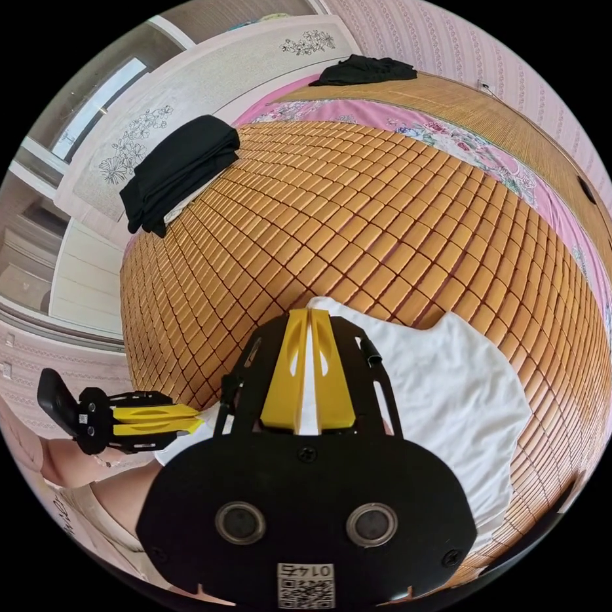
distance the surface at (176, 304) and the surface at (326, 164)
Answer: About 372 mm.
Distance, the surface at (427, 263) to the surface at (156, 379)?
Answer: About 487 mm.
Report the depth value at the surface at (156, 379).
Answer: About 281 mm.
